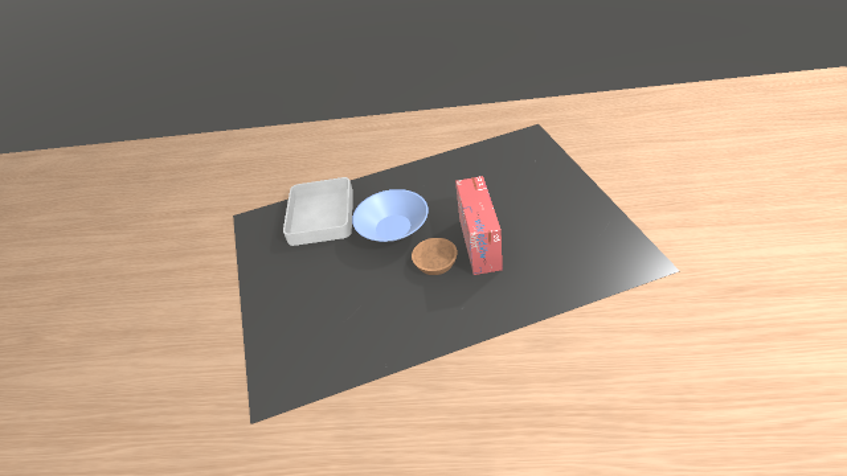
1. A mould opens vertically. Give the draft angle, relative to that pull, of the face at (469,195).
90 deg.
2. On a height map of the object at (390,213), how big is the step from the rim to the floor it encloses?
2 cm.
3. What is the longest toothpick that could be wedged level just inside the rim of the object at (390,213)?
10 cm.
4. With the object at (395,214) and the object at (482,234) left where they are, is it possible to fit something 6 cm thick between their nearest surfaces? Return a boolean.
False
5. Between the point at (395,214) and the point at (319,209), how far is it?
12 cm.
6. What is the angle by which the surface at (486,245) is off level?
90 deg.
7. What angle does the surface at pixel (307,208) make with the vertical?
90 deg.
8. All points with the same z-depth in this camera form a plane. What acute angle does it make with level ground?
46 deg.
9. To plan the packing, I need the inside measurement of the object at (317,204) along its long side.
10 cm.
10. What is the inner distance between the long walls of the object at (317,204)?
8 cm.
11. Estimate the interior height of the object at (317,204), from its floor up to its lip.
2 cm.
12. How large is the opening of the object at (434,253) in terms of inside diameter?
5 cm.
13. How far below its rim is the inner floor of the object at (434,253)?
1 cm.
